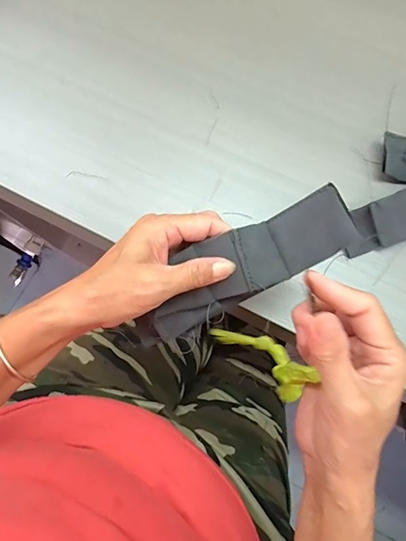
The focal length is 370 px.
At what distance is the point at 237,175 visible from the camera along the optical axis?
388mm

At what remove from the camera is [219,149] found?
39.3cm

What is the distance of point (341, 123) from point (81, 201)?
28.9 centimetres

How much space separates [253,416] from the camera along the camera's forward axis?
1.417 feet

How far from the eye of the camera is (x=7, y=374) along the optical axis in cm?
26.5

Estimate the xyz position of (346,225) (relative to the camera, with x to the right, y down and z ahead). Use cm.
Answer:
(9.6, -3.0, 24.8)

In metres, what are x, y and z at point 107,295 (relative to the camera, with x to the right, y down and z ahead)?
(-0.062, 0.016, 0.240)

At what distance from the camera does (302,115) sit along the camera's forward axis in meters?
0.402

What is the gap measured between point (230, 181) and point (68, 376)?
0.272m

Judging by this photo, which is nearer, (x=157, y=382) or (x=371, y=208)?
(x=371, y=208)

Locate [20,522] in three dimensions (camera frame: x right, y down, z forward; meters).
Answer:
(-0.097, 0.134, 0.197)

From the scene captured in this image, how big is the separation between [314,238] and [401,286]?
156 mm

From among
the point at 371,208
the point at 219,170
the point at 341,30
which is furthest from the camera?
the point at 341,30

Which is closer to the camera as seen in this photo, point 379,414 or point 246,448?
point 379,414

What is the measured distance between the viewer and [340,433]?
20.9 centimetres

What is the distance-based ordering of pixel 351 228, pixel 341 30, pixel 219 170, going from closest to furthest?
pixel 351 228
pixel 219 170
pixel 341 30

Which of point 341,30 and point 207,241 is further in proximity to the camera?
point 341,30

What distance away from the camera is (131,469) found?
287 millimetres

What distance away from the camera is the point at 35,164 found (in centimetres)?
39.2

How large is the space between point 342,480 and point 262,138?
32.0cm

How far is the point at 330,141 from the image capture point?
395 millimetres

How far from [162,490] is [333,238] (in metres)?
0.231

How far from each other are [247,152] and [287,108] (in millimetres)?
68
